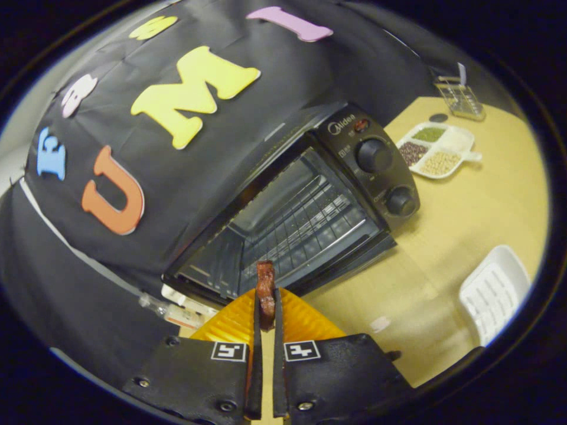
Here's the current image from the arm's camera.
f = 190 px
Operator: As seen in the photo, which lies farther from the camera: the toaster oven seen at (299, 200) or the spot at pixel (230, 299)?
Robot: The toaster oven seen at (299, 200), it's more distant.
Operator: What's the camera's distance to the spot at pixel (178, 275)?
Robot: Approximately 22.4 centimeters.
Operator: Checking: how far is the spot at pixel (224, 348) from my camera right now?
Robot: Around 5.8 centimeters.
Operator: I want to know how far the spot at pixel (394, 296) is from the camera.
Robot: Roughly 17.5 centimeters from the viewpoint.
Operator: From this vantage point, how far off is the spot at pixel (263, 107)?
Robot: It's roughly 44.0 centimeters from the lens.
